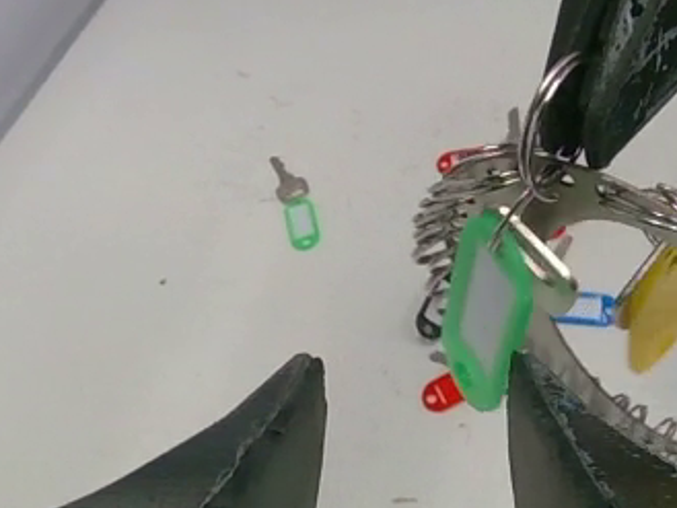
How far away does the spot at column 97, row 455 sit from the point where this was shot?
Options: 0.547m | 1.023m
0.547m
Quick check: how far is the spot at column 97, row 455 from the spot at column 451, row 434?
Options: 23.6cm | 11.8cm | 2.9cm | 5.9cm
23.6cm
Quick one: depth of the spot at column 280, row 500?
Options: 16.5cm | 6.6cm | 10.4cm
10.4cm
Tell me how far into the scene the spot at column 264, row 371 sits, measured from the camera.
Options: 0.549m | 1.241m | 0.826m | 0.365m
0.549m
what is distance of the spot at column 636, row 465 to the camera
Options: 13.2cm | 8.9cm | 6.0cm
8.9cm
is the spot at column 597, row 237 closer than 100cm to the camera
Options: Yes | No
Yes
